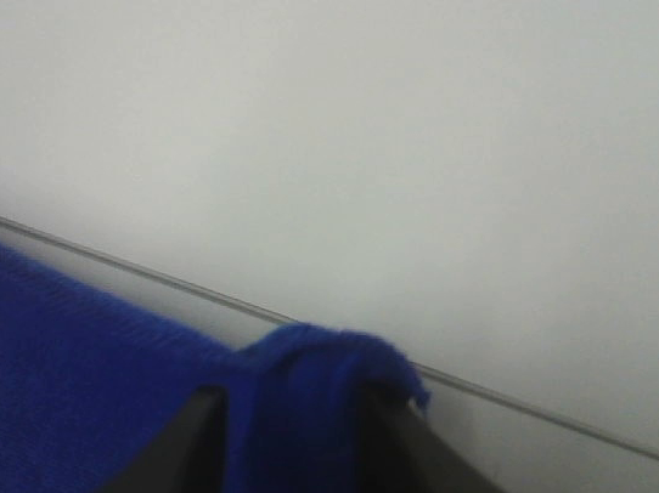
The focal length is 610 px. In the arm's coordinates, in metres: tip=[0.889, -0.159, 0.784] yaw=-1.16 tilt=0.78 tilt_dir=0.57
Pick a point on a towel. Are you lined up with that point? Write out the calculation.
Towel: pixel (38, 379)
Spot straight below the gripper: (312, 455)
Offset right in the image ~ -0.079 m
Offset up in the image ~ 0.022 m
Image right, in the arm's axes = (cos(yaw), sin(yaw)) = (cos(-1.16), sin(-1.16)) = (0.399, -0.917)
Image up, in the arm's axes = (-sin(yaw), cos(yaw)) = (0.917, 0.399)
Move = offset right * image right + offset up * image up = -0.079 * (0.399, -0.917) + 0.022 * (0.917, 0.399) = (-0.011, 0.081) m
Target = tip + move = (0.889, -0.159) + (-0.011, 0.081) = (0.878, -0.078) m
Length of the move = sqrt((-0.011)**2 + 0.081**2) = 0.082 m
Lined up (within 0.02 m)? 0.082 >= 0.02, so no
